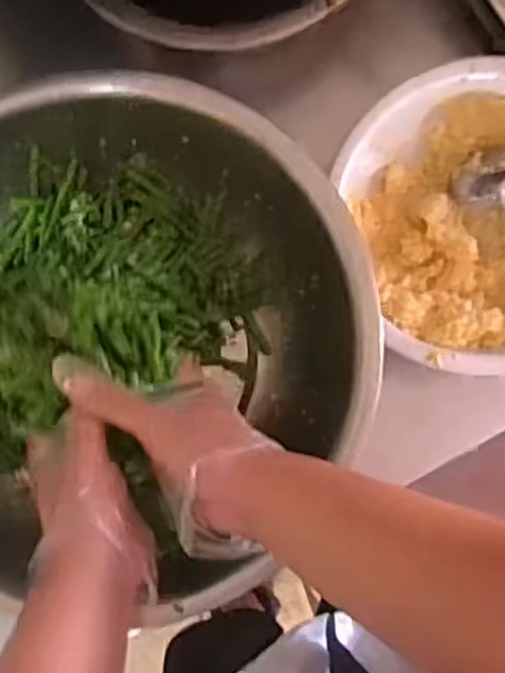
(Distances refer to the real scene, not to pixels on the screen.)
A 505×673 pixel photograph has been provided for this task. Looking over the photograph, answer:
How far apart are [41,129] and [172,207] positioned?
0.130m

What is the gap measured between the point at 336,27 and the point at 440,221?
0.795ft

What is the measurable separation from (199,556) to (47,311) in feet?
0.675

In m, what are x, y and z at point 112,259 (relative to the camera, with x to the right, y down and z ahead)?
(-0.111, -0.058, 0.585)

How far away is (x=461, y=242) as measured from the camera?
636mm

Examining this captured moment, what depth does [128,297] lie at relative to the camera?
0.570 metres

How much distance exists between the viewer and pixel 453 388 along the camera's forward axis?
28.15 inches

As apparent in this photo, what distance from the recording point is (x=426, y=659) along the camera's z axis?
404mm

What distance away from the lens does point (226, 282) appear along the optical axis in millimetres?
650

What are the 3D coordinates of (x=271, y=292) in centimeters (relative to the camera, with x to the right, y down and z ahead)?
(1.1, -3.4, 64.2)

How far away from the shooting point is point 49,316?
54.2 centimetres

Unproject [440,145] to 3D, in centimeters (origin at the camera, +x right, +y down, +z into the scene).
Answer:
(14.2, -14.9, 65.5)

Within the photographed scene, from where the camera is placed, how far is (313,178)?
21.70 inches

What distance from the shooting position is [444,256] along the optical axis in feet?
2.113

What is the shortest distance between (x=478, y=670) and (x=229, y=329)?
35.2 cm

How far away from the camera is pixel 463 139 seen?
0.656 meters

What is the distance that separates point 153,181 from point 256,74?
0.573ft
